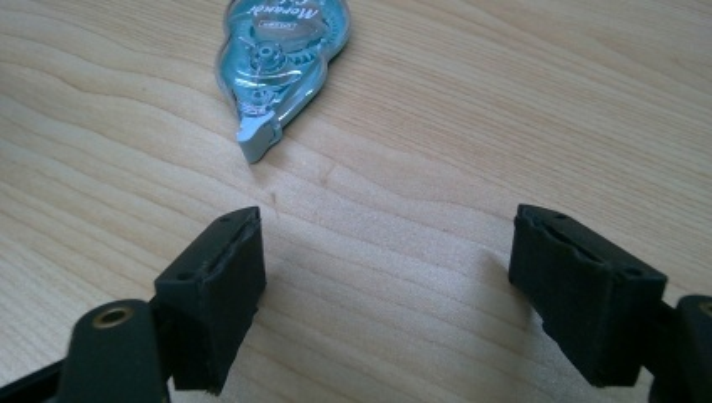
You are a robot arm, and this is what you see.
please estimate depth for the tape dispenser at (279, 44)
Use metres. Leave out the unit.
0.134

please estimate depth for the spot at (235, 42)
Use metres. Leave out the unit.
0.134

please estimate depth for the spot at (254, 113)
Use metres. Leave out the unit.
0.120

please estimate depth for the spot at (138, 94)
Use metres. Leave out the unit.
0.142

